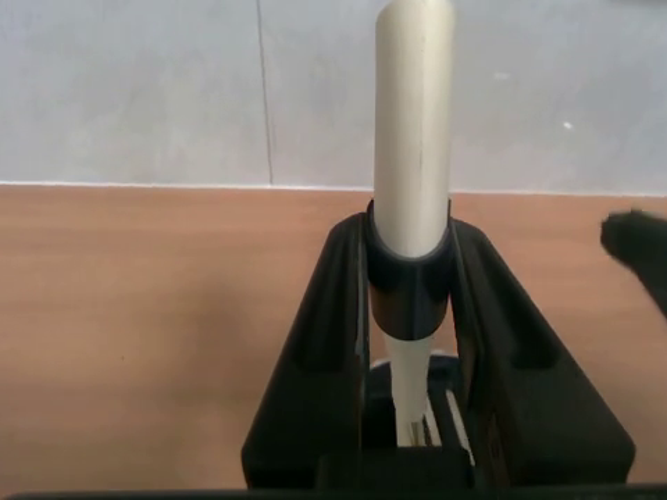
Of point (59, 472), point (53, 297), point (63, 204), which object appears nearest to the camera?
point (59, 472)

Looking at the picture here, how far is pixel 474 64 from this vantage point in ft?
1.99

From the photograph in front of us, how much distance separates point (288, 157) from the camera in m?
0.71

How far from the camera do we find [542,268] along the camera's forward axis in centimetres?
61.5

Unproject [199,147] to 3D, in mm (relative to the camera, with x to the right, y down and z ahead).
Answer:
(-198, -153, 700)

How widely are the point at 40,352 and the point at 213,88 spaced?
1.249ft

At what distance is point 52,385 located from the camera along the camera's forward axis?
44.8cm

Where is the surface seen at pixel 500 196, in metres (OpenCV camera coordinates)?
(0.281, -0.090, 0.735)

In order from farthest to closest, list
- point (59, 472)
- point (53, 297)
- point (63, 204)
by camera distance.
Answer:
point (63, 204) > point (53, 297) > point (59, 472)

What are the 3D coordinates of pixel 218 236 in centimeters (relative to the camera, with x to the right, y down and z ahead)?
(-14.9, -1.7, 61.6)

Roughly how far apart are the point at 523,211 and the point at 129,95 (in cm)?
60.7

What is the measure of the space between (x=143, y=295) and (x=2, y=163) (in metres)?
0.37

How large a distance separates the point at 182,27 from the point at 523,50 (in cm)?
44.3

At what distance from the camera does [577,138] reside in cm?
70.4

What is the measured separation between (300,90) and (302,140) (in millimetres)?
80

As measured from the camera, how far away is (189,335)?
49.7cm

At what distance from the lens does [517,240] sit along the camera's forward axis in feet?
2.15

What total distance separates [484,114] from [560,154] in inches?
6.78

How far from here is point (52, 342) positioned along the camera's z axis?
1.583 ft

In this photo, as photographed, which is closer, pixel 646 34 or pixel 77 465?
pixel 77 465

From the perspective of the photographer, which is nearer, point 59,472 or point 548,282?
point 59,472

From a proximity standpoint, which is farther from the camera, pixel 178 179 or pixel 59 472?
pixel 178 179

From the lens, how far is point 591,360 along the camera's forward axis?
501 millimetres
